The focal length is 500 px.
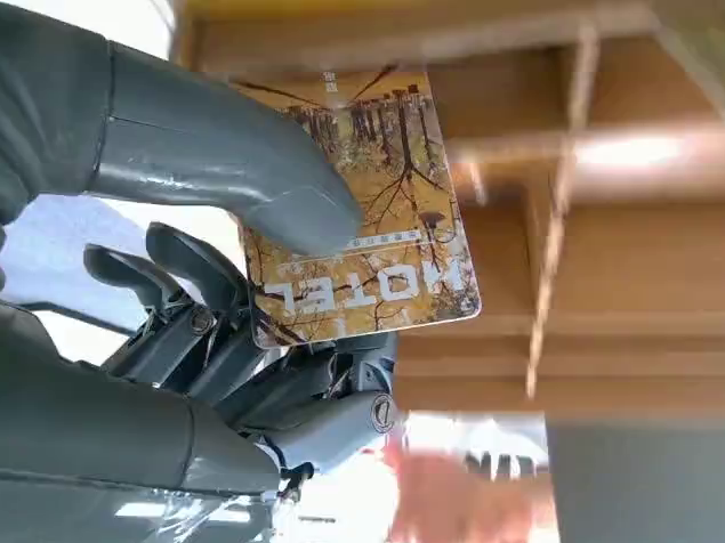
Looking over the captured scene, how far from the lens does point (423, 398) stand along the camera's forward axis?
0.234m

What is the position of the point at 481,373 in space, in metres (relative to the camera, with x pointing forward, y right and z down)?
(0.224, 0.053, 0.046)

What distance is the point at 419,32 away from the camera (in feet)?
0.407

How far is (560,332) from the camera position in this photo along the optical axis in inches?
8.02

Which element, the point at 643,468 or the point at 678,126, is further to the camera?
the point at 643,468

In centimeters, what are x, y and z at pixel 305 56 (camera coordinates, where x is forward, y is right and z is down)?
(13.0, -1.5, -5.7)

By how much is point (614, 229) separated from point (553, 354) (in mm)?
54

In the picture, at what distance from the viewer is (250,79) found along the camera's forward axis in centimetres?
13.4

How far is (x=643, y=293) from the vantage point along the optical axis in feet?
0.594

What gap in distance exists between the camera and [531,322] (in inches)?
7.40

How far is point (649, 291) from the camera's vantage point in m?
0.181

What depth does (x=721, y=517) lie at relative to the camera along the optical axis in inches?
10.57

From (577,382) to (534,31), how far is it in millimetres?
156

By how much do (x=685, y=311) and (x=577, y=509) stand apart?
162 mm

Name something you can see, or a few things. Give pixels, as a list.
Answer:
- word HOTEL (356, 291)

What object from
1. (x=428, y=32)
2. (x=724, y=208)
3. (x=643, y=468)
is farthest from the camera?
(x=643, y=468)

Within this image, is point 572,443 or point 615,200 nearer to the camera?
point 615,200

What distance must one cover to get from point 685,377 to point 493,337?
8.3 centimetres
